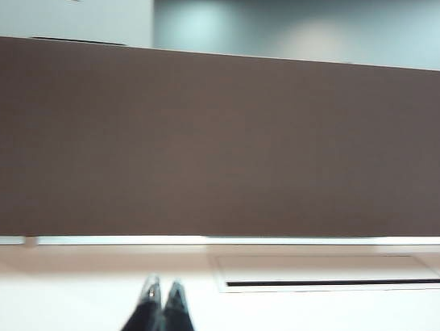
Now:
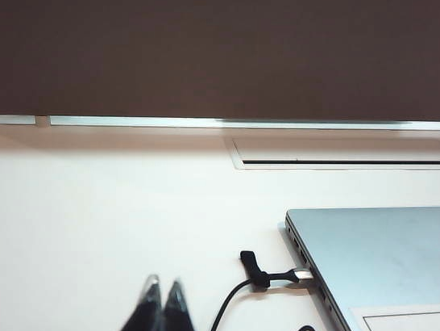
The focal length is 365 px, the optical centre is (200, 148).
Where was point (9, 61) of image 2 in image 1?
[5, 186]
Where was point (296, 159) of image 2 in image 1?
[279, 280]
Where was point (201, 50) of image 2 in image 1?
[185, 174]
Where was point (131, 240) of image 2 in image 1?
out of view
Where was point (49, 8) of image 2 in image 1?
[49, 140]
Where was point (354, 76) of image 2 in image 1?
[328, 196]
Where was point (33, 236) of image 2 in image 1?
out of view
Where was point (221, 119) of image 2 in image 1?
[206, 236]
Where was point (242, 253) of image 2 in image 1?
out of view
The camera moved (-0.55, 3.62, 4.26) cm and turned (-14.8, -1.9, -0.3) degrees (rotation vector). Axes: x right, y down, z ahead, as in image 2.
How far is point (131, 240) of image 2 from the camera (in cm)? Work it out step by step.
Match in image 1: out of view, so can't triangulate
Depth ~ 37.2 cm
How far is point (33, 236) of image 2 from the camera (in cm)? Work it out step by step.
Match in image 1: out of view, so can't triangulate
Depth ~ 37.0 cm
